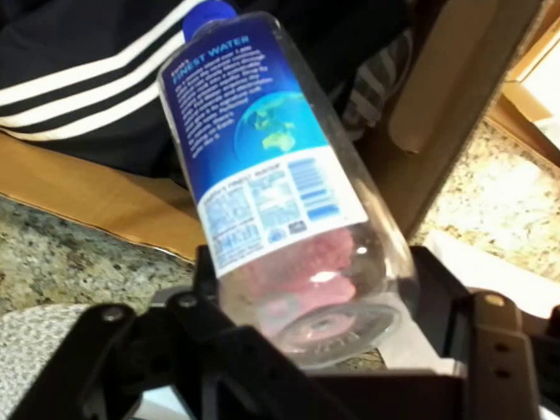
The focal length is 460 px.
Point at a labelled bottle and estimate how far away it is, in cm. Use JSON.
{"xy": [307, 244], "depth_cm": 13.4}
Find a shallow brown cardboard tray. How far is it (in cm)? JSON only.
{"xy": [136, 206], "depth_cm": 33.2}
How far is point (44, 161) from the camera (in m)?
0.342
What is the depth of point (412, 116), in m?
0.306
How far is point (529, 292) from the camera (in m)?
0.512
